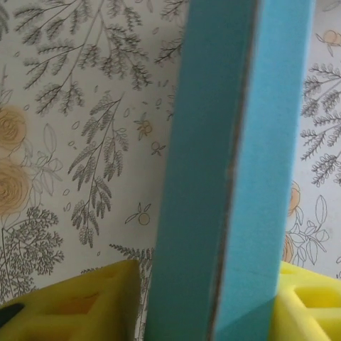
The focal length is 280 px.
In the end effector's frame, where vertically is the blue paper box at 239,142 compared with the gripper's line of pointing? Tell me briefly.
About 4.9cm up.
